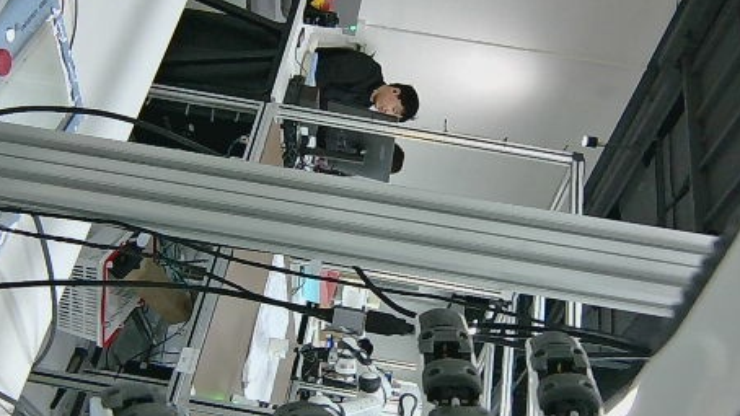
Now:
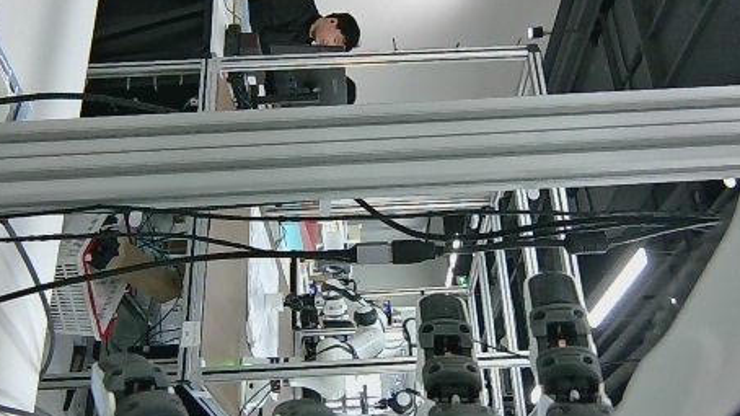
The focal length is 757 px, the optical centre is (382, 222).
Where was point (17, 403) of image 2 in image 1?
[4, 388]
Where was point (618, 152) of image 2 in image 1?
[597, 274]
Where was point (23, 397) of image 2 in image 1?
[11, 383]
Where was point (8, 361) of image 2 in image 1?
[6, 346]
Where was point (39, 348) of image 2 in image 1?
[38, 341]
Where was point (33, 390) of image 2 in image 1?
[22, 379]
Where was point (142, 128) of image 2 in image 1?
[171, 160]
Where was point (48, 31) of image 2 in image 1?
[120, 50]
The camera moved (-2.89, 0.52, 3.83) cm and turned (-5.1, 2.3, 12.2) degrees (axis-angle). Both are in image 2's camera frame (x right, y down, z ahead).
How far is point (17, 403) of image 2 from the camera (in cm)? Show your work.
Match in image 1: (4, 388)
Lens distortion: small
Without the rotation = (4, 388) rotated by (5.1, -2.3, -12.2) degrees = (10, 400)
Parallax in x = 10 - 17 = -7 px, too small to triangulate
Depth by eye ≈ 108.9 cm
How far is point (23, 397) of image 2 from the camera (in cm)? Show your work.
Match in image 1: (11, 383)
Lens distortion: small
Without the rotation = (11, 383) rotated by (5.1, -2.3, -12.2) degrees = (16, 394)
Parallax in x = 16 - 23 = -7 px, too small to triangulate
Depth by eye ≈ 110.8 cm
